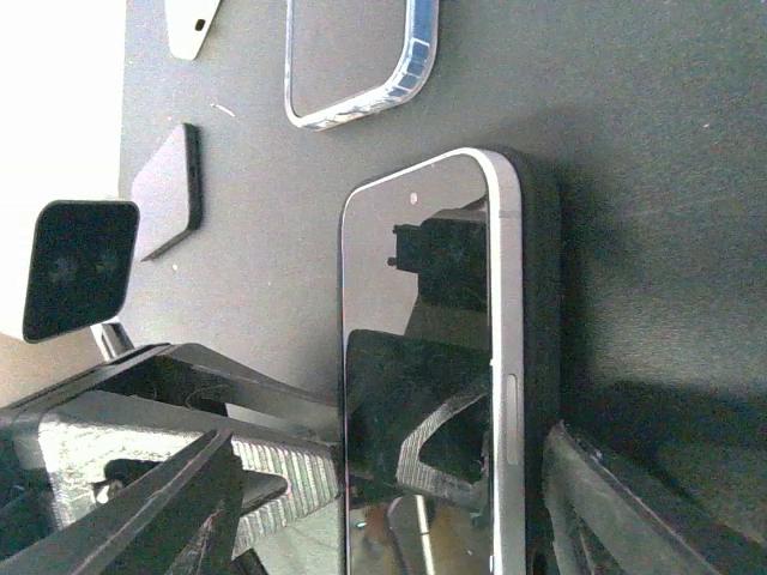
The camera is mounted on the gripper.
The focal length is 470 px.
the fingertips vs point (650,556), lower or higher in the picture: higher
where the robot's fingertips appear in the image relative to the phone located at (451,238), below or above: below
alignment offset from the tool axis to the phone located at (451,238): right: 1.3 centimetres, up: 3.7 centimetres
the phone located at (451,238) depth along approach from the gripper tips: 2.5 centimetres
